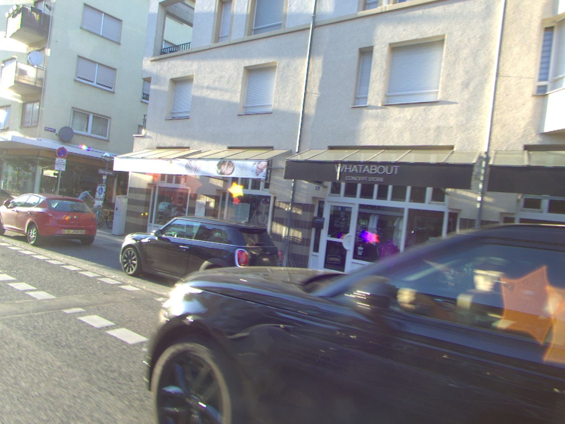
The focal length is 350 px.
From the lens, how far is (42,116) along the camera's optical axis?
2062cm

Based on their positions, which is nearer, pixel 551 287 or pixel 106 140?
pixel 551 287

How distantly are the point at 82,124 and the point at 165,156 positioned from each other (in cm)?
1108

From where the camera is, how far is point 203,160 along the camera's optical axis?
11337mm

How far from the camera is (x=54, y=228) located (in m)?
9.82

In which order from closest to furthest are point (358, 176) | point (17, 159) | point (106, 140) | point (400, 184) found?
point (400, 184) < point (358, 176) < point (106, 140) < point (17, 159)

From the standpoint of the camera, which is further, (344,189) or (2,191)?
(2,191)

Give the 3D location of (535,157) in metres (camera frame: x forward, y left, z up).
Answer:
(7.31, -5.33, 1.10)

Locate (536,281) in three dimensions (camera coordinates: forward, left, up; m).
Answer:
(1.57, -1.16, -0.31)

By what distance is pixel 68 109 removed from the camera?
21.3 meters

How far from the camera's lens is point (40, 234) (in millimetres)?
9742

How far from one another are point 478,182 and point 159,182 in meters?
11.9

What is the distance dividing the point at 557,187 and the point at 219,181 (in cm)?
969

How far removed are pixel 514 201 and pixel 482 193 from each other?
669 millimetres

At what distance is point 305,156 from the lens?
35.4 feet

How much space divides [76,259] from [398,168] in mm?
8043

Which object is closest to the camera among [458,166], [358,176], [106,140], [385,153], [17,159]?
[458,166]

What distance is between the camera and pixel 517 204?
7788mm

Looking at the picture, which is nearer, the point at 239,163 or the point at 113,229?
the point at 239,163

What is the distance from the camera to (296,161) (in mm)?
11192

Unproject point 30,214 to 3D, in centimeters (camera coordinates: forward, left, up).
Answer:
(1011, 724, -8)

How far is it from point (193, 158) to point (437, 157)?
8.87 meters

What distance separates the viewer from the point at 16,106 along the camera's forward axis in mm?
22662
